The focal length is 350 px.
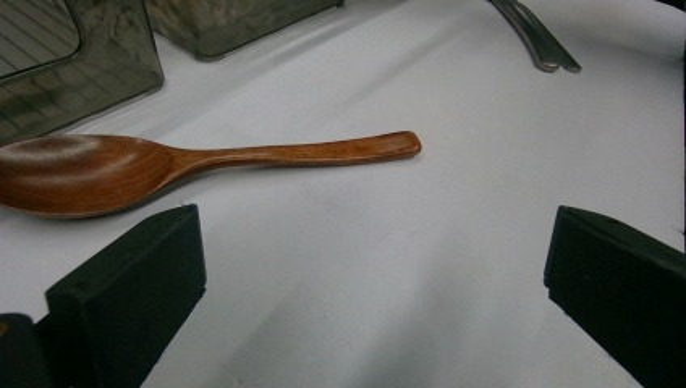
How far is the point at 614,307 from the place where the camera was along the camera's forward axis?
7.1 centimetres

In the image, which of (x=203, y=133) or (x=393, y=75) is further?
(x=393, y=75)

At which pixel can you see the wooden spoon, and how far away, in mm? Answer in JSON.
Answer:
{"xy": [194, 160], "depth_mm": 150}

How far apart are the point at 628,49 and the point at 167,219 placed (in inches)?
16.38

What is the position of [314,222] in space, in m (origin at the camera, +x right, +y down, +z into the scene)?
(-0.011, 0.013, 0.151)

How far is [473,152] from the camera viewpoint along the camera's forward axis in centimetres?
19.5

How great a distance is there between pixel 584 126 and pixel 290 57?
0.654ft

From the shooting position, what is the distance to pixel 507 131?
0.212m

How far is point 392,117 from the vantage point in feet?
0.674

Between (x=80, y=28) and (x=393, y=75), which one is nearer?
(x=80, y=28)

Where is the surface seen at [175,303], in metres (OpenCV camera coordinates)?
(-0.035, 0.023, 0.073)

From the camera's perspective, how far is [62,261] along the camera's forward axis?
12.5 cm

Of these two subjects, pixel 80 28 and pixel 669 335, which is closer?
pixel 669 335

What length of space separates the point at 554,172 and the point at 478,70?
0.332 feet

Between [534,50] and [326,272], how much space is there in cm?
26.1

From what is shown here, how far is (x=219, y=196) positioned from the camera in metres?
0.152

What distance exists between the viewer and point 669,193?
0.196 meters

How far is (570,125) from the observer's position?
0.745 feet
